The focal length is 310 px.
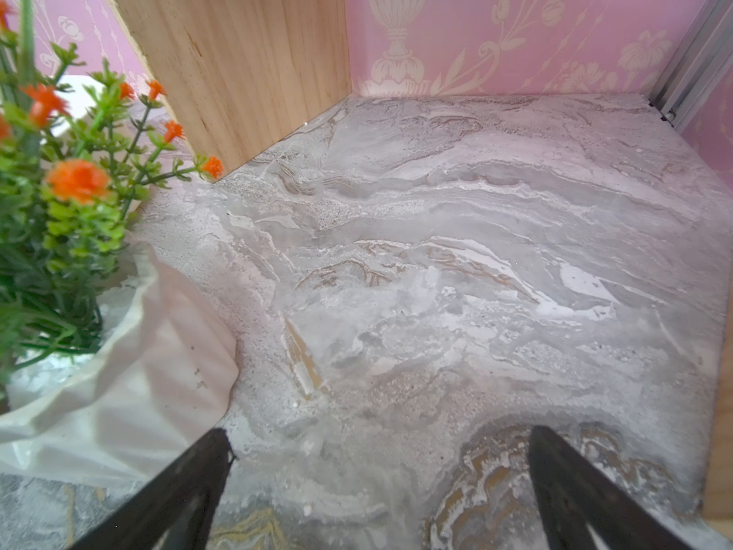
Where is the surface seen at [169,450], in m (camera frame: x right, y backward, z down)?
(-0.090, -0.145, 0.075)

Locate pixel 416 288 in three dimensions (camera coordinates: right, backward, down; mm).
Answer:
(34, -207, 8)

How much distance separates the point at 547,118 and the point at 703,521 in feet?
1.038

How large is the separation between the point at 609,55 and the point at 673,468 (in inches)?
15.58

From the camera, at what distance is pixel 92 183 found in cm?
6.0

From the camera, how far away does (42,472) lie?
0.117 metres

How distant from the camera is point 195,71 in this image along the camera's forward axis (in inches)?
9.26

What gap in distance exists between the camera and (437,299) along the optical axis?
202 millimetres

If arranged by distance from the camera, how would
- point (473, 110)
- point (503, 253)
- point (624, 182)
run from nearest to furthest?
point (503, 253) < point (624, 182) < point (473, 110)

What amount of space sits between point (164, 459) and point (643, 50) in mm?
546

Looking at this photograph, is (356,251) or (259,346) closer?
(259,346)

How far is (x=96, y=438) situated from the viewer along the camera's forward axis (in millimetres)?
115

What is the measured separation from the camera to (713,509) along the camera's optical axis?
128 millimetres

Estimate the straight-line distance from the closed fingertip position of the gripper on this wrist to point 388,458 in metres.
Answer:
0.067

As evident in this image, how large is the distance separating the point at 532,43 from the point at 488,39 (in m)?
0.050

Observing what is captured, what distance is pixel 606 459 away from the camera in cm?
14.5

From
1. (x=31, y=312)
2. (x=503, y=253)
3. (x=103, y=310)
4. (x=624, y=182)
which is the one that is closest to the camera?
(x=31, y=312)

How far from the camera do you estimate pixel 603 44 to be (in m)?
0.332

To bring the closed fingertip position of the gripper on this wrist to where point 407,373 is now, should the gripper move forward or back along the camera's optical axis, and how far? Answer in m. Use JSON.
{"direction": "forward", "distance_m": 0.080}

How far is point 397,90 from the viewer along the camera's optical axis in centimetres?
38.3

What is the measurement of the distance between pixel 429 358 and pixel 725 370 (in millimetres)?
155

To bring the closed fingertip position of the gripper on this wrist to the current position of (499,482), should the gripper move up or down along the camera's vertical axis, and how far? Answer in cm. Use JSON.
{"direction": "down", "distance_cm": 4.1}

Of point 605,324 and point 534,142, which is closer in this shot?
point 605,324

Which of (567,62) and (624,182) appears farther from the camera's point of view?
(567,62)

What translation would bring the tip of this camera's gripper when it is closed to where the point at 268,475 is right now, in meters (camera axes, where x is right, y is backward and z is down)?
(-0.050, -0.056, 0.042)

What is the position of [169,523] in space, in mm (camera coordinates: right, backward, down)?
(-45, -73, 53)

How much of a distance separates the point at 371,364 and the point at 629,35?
1.422 ft
